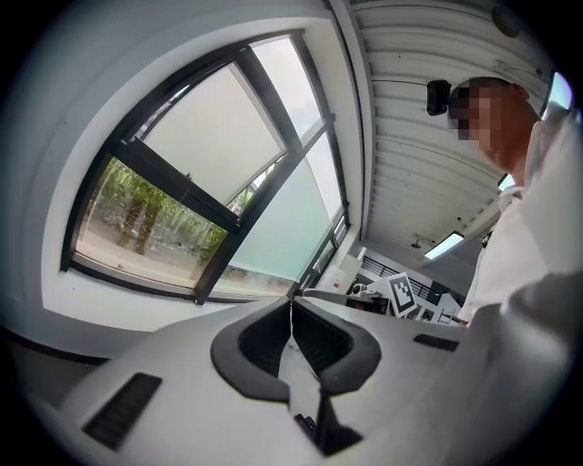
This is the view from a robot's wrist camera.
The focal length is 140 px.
[request] Depth to the point at (259,226), please.
[reply] approx. 1.21 m
[request] If I'm looking through this camera, how far away is the point at (180,271)?
[reply] approx. 0.85 m
[request] Is the point at (248,244) or the point at (384,154) the nearer one?
[reply] the point at (248,244)
[request] Is the point at (215,289) less than 2 m out from the lens? Return a boolean.
[reply] true
